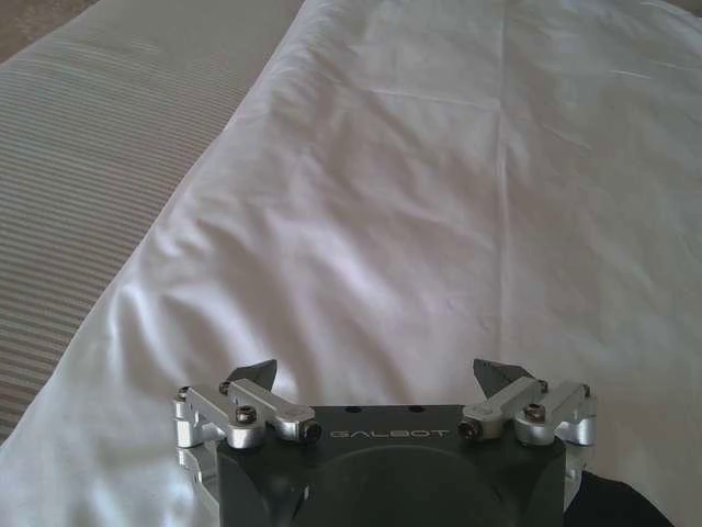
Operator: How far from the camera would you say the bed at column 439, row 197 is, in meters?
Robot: 0.429 meters.
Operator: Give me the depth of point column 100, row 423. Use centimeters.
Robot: 25.3 centimeters.
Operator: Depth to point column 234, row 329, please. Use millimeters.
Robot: 309 millimeters.
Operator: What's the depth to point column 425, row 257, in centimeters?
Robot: 37.5 centimeters.
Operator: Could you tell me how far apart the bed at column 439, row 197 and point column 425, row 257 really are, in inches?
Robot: 3.3 inches.
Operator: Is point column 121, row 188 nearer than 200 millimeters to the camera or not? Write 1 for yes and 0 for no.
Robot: 0
